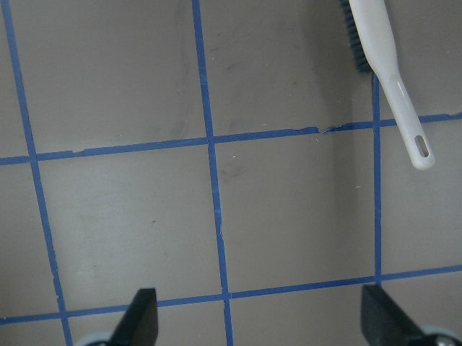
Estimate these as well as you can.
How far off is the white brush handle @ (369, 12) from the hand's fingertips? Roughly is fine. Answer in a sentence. The separation between the fingertips and the white brush handle @ (369, 12) measures 38 cm.
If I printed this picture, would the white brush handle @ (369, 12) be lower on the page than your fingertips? No.
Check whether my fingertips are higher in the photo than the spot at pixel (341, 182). No.
